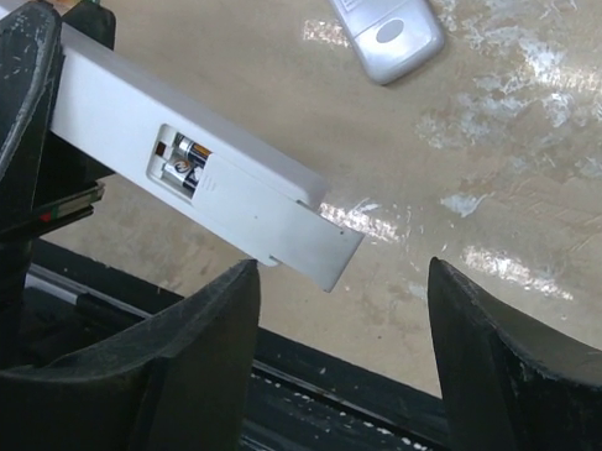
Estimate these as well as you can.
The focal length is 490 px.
The distance from the camera to the remote near (245, 199) comes out to 175 mm.
The range from the camera to the point at (398, 414) is 360 mm.
Of the point at (338, 120) and the point at (152, 69), the one farther from the camera is the point at (152, 69).
The distance from the camera to the point at (593, 21) is 263 mm.
The direct distance between the remote near (245, 199) and the point at (398, 414) works out to 256 mm.
The point at (453, 10) lies at roughly 297 mm from the camera.
The point at (223, 137) is at a depth of 175 mm.
The point at (156, 88) sits 184 mm from the camera.
